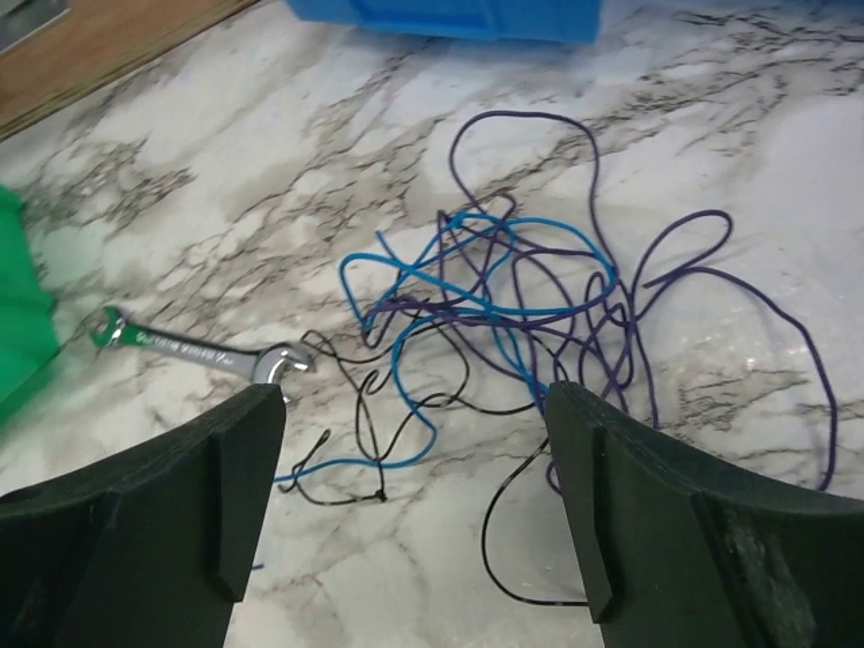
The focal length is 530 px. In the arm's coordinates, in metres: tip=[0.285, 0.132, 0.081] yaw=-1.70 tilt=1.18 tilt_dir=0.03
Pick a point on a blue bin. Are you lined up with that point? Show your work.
Blue bin: pixel (562, 20)
Spot straight below the gripper: (484, 420)
Offset right in the image ≈ 0.047 m
Offset up in the image ≈ 0.141 m
Image right, in the arm's axes = (cos(yaw), sin(yaw)) = (cos(-1.70), sin(-1.70)) = (-0.129, -0.992)
Image up, in the arm's axes = (-sin(yaw), cos(yaw)) = (0.992, -0.129)
Move = offset right * image right + offset up * image up = 0.047 * (-0.129, -0.992) + 0.141 * (0.992, -0.129) = (0.134, -0.065) m
New position = tip + move = (0.285, 0.132) + (0.134, -0.065) = (0.419, 0.067) m
Length of the move = sqrt(0.134^2 + (-0.065)^2) = 0.149 m
Lined up (within 0.02 m)? 0.149 >= 0.02, so no
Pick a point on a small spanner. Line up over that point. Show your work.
Small spanner: pixel (265, 365)
Spot straight below the gripper: (484, 420)
Offset right in the image ≈ -0.105 m
Offset up in the image ≈ 0.030 m
Image right, in the arm's axes = (cos(yaw), sin(yaw)) = (cos(-1.70), sin(-1.70)) = (-0.129, -0.992)
Image up, in the arm's axes = (-sin(yaw), cos(yaw)) = (0.992, -0.129)
Move = offset right * image right + offset up * image up = -0.105 * (-0.129, -0.992) + 0.030 * (0.992, -0.129) = (0.043, 0.100) m
New position = tip + move = (0.285, 0.132) + (0.043, 0.100) = (0.328, 0.232) m
Length of the move = sqrt(0.043^2 + 0.100^2) = 0.109 m
Already lined up (within 0.02 m)? 0.109 >= 0.02, so no
